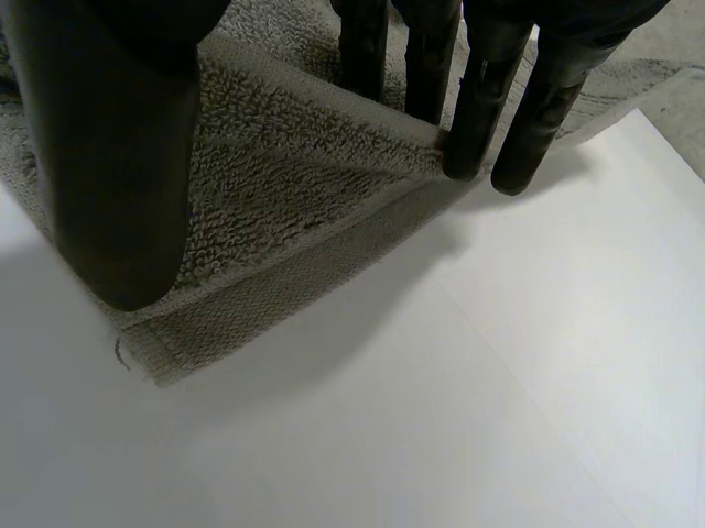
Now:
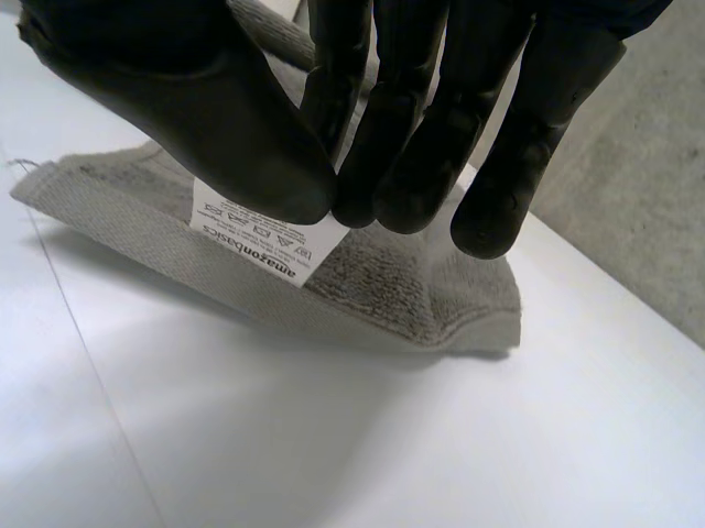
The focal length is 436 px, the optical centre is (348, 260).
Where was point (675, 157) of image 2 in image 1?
out of view
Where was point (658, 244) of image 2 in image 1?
out of view
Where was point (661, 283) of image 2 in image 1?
out of view
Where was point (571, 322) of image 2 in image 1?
out of view
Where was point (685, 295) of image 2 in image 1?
out of view
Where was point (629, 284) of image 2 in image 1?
out of view
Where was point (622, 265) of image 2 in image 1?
out of view
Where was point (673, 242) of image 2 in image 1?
out of view
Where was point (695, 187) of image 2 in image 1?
out of view
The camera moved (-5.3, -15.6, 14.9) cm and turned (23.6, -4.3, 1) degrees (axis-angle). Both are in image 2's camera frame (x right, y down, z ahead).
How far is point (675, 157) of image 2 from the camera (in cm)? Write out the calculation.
In image 1: out of view, so can't triangulate
Estimated depth ≈ 46.5 cm
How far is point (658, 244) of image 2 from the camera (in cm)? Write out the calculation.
In image 1: out of view, so can't triangulate
Estimated depth ≈ 48.4 cm
